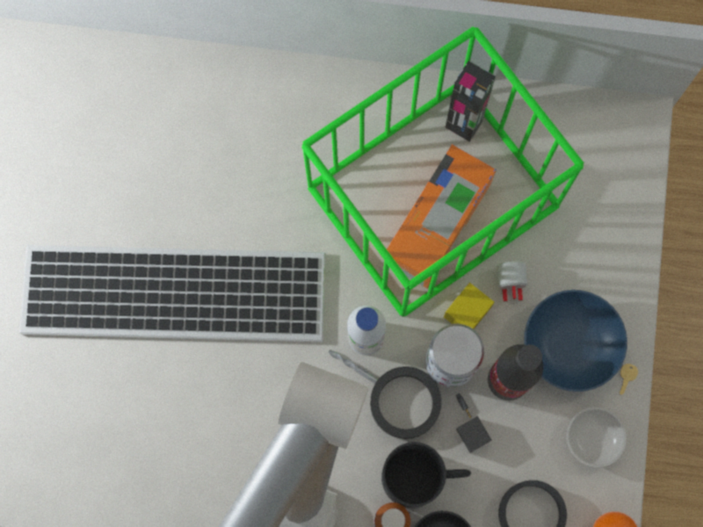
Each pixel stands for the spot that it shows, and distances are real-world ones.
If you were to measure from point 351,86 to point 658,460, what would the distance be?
47.25 inches

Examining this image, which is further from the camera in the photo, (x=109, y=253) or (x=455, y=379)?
(x=109, y=253)

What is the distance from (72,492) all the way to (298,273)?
44.1cm

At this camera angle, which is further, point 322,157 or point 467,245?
point 322,157

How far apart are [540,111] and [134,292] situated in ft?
2.060

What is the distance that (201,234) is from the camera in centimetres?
183.1

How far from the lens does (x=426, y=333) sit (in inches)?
70.77

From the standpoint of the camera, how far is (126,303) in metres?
1.795

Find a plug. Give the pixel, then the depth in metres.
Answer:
[511, 278], 1.774 metres

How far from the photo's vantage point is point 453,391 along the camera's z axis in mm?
1779

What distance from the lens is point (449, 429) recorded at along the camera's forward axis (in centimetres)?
176.8

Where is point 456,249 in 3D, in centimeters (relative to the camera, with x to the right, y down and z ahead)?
(13.5, -1.7, 160.7)

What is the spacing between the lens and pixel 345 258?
5.977ft

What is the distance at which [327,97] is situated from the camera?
6.152 feet

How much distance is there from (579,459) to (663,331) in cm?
102.5

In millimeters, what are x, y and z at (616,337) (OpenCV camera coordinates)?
(375, 105, 1771)

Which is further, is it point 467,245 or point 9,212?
point 9,212

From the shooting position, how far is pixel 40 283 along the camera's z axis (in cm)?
180.2
